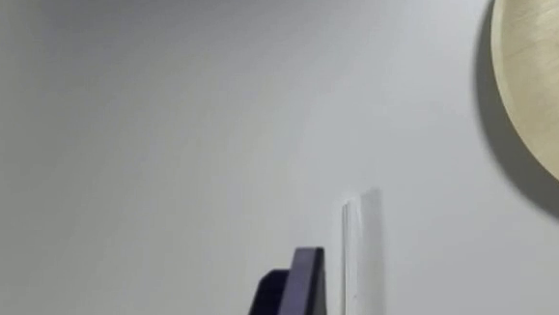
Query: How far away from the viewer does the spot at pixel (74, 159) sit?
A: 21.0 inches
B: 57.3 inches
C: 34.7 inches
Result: A
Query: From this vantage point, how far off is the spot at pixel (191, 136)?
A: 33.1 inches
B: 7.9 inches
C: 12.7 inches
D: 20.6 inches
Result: D
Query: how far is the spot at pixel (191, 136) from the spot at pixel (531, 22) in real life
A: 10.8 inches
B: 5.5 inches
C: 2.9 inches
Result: A
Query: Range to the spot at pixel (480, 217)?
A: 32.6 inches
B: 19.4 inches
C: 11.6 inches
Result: B
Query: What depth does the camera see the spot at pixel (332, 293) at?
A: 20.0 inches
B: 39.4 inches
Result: A
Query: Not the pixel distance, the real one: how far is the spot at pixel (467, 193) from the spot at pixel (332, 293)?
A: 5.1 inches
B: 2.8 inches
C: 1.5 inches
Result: A
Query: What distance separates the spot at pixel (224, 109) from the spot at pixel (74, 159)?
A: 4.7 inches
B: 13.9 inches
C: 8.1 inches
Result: A
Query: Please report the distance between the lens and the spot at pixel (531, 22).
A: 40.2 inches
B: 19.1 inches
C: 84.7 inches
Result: B
